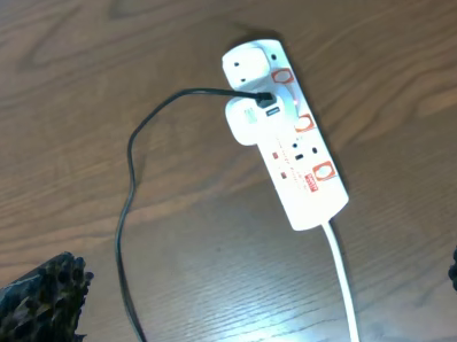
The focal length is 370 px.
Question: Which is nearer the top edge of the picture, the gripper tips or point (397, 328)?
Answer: the gripper tips

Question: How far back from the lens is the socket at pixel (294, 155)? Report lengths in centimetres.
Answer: 38.8

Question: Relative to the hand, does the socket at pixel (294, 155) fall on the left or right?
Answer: right

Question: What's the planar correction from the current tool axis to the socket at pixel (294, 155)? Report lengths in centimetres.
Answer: 4.0 to the right and 10.8 down

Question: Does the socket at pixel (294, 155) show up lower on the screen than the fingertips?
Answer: no

